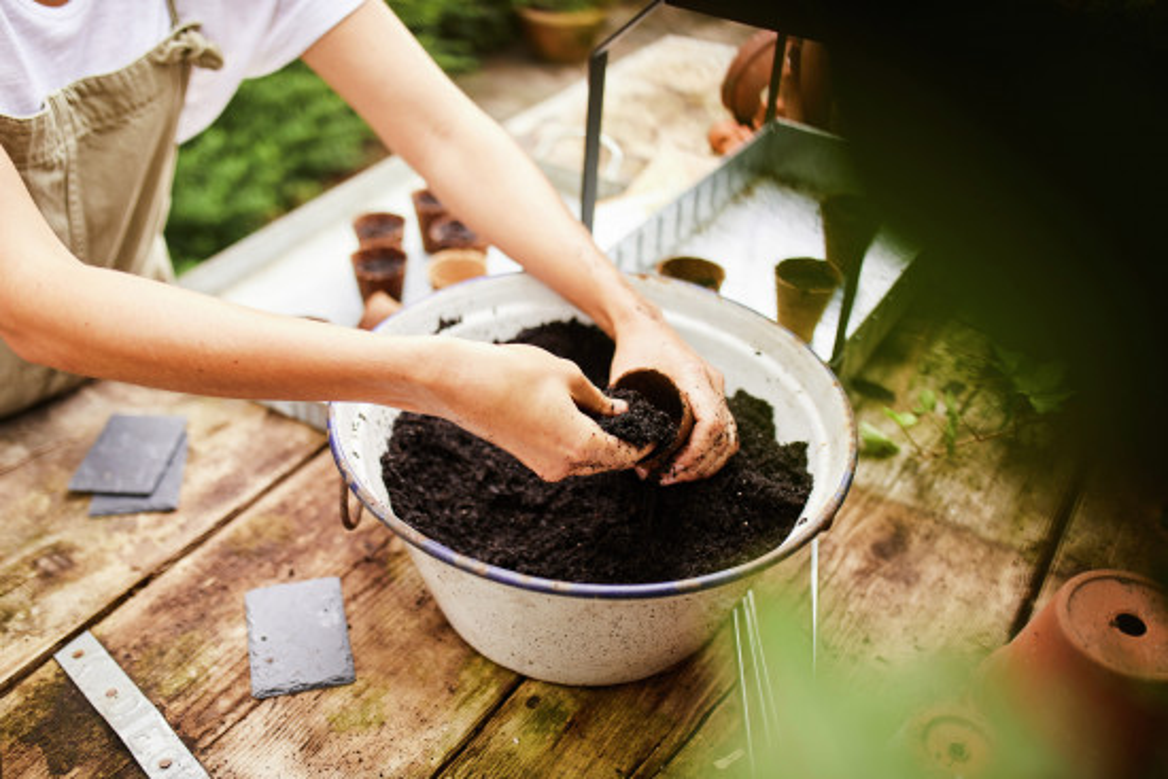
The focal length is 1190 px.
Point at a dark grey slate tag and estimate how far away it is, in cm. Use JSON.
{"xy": [298, 637], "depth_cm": 86.8}
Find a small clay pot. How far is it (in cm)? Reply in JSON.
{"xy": [663, 402], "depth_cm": 83.8}
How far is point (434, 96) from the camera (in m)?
0.929
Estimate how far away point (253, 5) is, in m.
0.935
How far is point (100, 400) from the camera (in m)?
1.068
